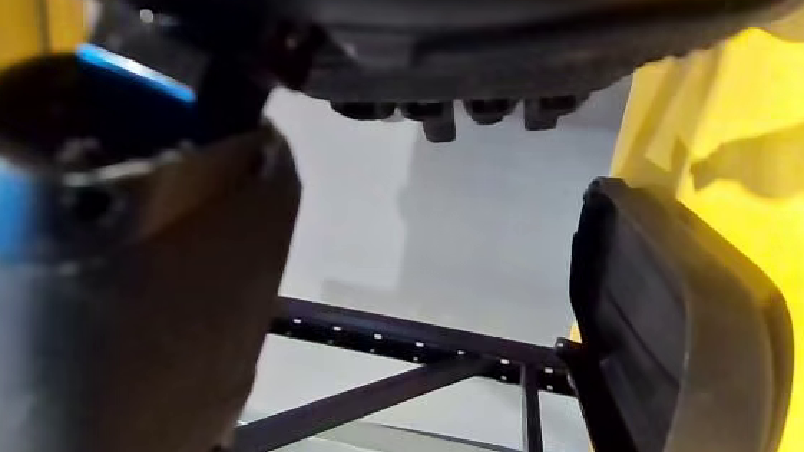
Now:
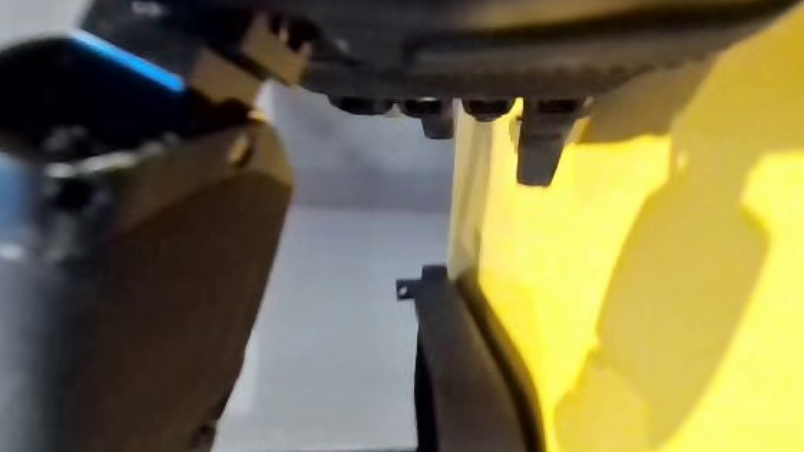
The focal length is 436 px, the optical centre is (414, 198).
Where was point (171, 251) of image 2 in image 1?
on the gripper
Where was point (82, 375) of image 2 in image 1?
on the gripper
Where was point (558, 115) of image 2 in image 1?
on the gripper
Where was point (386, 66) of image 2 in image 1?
on the gripper
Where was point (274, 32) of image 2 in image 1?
on the gripper
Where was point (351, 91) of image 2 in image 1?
on the gripper
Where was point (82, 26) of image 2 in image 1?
on the gripper
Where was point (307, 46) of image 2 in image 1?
on the gripper
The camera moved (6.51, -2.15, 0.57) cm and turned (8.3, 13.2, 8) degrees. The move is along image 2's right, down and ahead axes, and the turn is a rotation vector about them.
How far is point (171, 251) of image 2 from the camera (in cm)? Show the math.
Match in image 1: it moves with the camera, so can't triangulate
Depth ≈ 5.0 cm
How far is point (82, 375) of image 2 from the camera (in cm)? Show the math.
Match in image 1: it moves with the camera, so can't triangulate
Depth ≈ 4.4 cm
